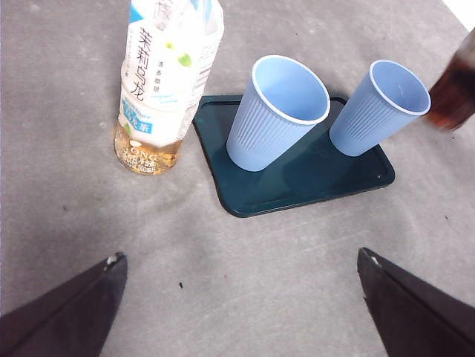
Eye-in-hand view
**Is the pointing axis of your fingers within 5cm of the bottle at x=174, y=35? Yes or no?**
no

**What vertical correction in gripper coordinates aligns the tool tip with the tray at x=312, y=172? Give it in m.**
down 0.070m

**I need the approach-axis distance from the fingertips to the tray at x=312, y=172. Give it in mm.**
295mm

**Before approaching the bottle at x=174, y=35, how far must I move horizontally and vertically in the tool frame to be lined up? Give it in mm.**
left 44mm, then up 81mm

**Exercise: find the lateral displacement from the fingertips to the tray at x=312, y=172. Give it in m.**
right 0.087m

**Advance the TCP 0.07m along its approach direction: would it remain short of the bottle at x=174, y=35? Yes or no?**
yes

